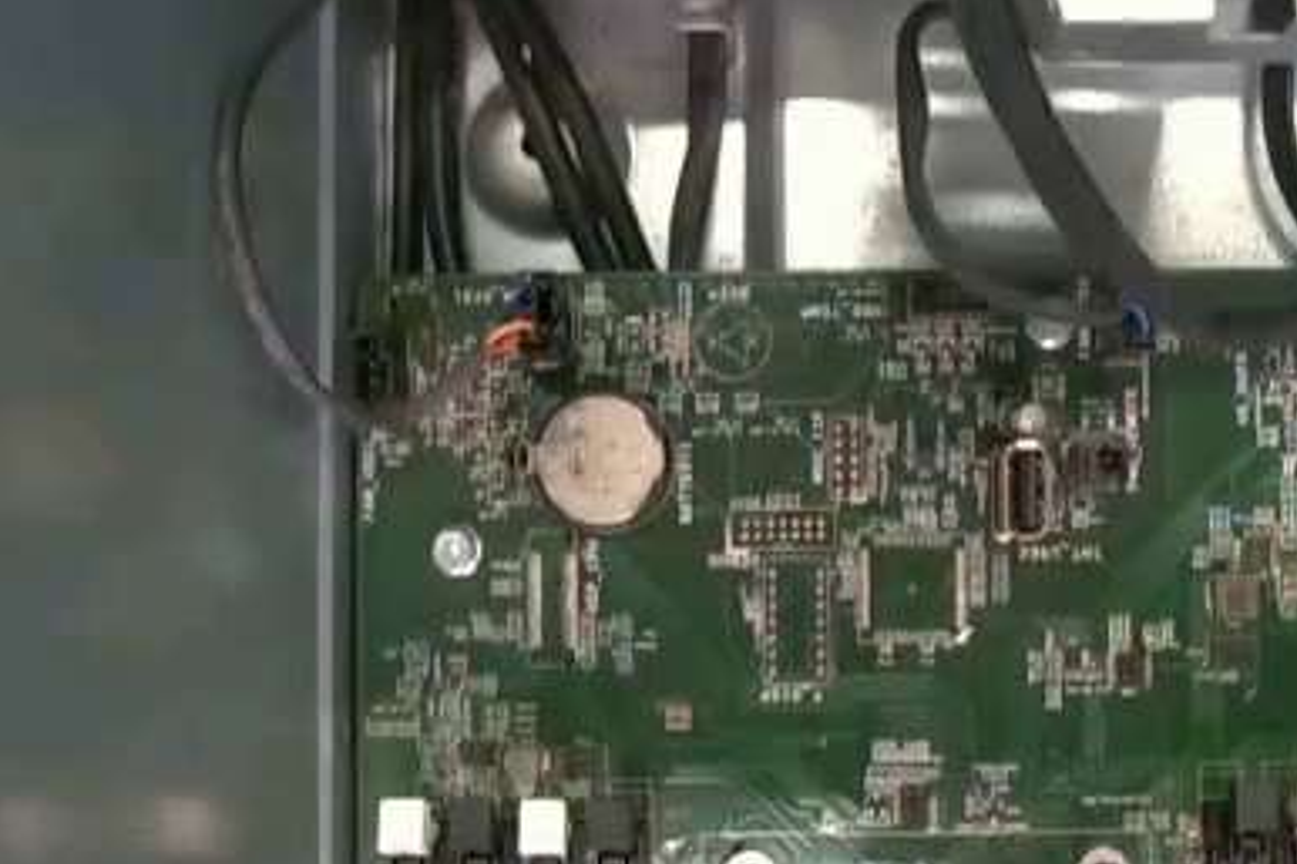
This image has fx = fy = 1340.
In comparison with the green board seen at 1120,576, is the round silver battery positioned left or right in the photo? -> left
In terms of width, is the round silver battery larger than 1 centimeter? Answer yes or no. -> yes
